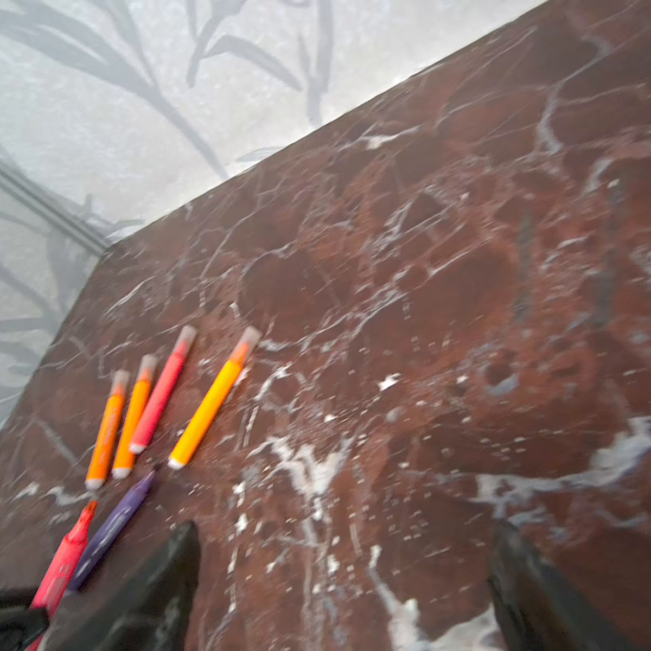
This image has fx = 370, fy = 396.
Input: wrist view, fingers at the red-pink pen at (72, 546), up or down?
Output: Head down to aim at the red-pink pen at (72, 546).
Input: How far apart are the fingertips and the translucent pen cap at (253, 335)? (in cm)
Output: The translucent pen cap at (253, 335) is 28 cm away.
Input: How far is it, along the gripper's heading, from the fingertips to the purple pen at (134, 498)? (in cm)
Output: About 17 cm along the axis.
Input: What's the depth of the pink pen at (174, 364) in this frame? (in cm)
Output: The camera is 40 cm from the pink pen at (174, 364).
